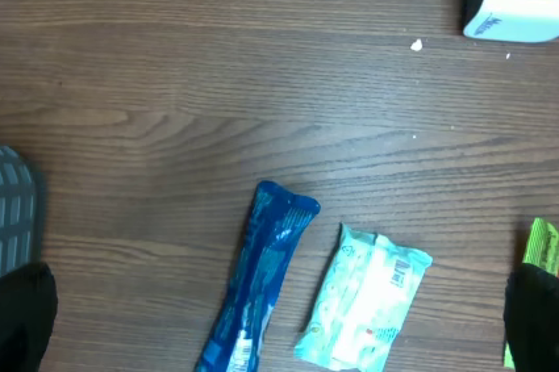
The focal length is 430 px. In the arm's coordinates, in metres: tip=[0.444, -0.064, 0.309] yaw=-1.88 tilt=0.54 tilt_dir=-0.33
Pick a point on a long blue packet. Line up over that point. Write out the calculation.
Long blue packet: pixel (286, 212)
Where the gripper would land: (268, 201)
Offset right in the picture: about 0.015 m
Offset up in the picture: about -0.008 m
Picture right, in the arm's axes = (cos(yaw), sin(yaw)) = (cos(-1.88), sin(-1.88)) = (-0.304, -0.953)
Picture up, in the arm's axes = (-sin(yaw), cos(yaw)) = (0.953, -0.304)
Move = offset right * picture right + offset up * picture up = 0.015 * (-0.304, -0.953) + (-0.008) * (0.953, -0.304) = (-0.012, -0.012) m
New position = tip + move = (0.444, -0.064) + (-0.012, -0.012) = (0.432, -0.076) m
Length of the move = sqrt((-0.012)^2 + (-0.012)^2) = 0.017 m
Lined up before moving (within 0.02 m)? 0.017 < 0.02, so yes
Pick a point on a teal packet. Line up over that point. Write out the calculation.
Teal packet: pixel (375, 272)
Where the gripper would land: (268, 201)
Offset right in the picture: about 0.093 m
Offset up in the picture: about -0.059 m
Picture right, in the arm's axes = (cos(yaw), sin(yaw)) = (cos(-1.88), sin(-1.88)) = (-0.304, -0.953)
Picture up, in the arm's axes = (-sin(yaw), cos(yaw)) = (0.953, -0.304)
Move = offset right * picture right + offset up * picture up = 0.093 * (-0.304, -0.953) + (-0.059) * (0.953, -0.304) = (-0.084, -0.071) m
New position = tip + move = (0.444, -0.064) + (-0.084, -0.071) = (0.360, -0.135) m
Length of the move = sqrt((-0.084)^2 + (-0.071)^2) = 0.110 m
Lined up before moving (within 0.02 m)? 0.110 >= 0.02, so no
